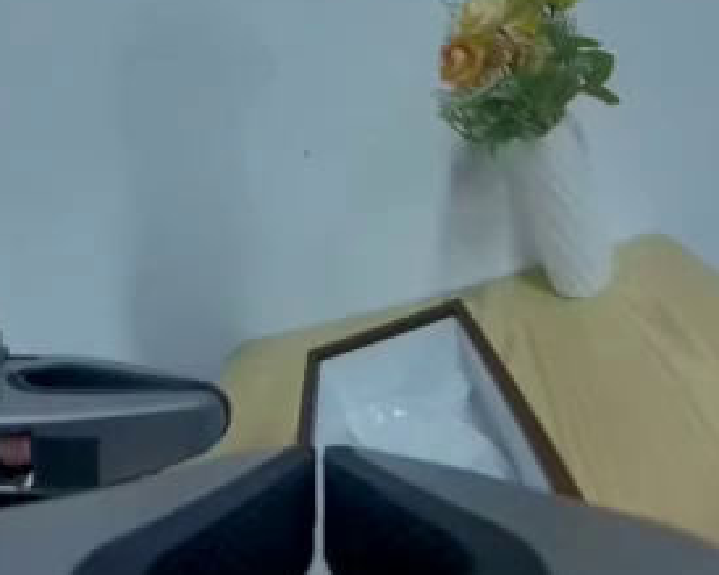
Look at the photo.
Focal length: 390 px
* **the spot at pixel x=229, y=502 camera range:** 7 centimeters
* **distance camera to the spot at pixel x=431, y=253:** 49 centimeters
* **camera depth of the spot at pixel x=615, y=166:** 41 centimeters
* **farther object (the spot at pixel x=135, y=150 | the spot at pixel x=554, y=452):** The spot at pixel x=135, y=150
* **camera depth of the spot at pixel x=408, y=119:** 43 centimeters
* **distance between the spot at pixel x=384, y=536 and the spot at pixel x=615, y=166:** 48 centimeters
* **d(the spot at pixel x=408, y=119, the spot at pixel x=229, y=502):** 43 centimeters
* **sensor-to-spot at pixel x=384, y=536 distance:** 8 centimeters
